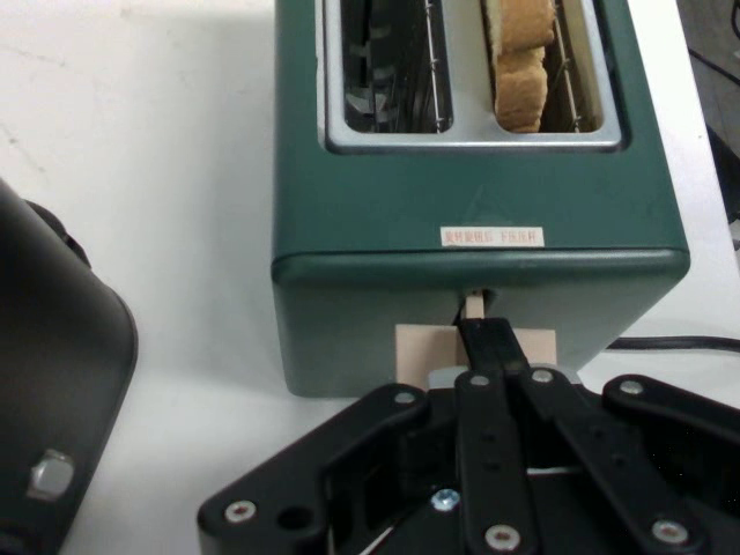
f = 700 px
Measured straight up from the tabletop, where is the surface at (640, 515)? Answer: around 23.5 centimetres
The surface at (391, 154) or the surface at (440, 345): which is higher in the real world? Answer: the surface at (391, 154)
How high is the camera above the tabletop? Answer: around 33.5 centimetres
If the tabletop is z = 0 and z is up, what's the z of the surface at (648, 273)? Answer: around 15.1 centimetres
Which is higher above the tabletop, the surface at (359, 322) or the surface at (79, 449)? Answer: the surface at (359, 322)
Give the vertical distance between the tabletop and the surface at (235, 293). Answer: around 0.0 centimetres
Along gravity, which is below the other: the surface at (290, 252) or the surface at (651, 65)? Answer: the surface at (651, 65)
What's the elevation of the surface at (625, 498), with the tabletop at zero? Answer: around 23.1 centimetres
